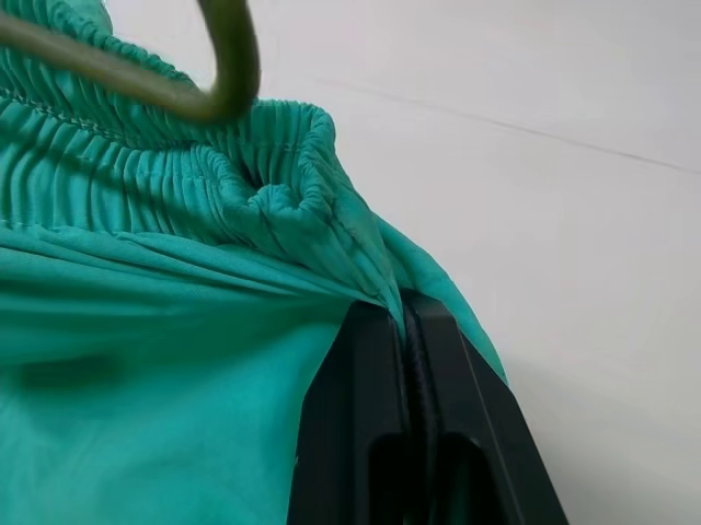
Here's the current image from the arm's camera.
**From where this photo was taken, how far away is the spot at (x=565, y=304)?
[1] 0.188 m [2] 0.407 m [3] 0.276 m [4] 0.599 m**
1

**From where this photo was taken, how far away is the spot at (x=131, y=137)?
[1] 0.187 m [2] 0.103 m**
2

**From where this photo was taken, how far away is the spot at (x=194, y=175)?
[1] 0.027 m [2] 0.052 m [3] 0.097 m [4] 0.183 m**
3

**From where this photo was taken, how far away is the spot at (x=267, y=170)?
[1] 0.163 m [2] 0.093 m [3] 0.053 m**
2

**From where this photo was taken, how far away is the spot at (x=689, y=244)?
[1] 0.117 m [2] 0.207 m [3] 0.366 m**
2

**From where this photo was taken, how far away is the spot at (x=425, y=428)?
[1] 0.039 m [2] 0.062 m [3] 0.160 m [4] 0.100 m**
2

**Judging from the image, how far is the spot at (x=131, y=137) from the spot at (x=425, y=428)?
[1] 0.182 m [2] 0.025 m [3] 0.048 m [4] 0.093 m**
4

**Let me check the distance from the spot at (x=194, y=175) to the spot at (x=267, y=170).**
0.018 m

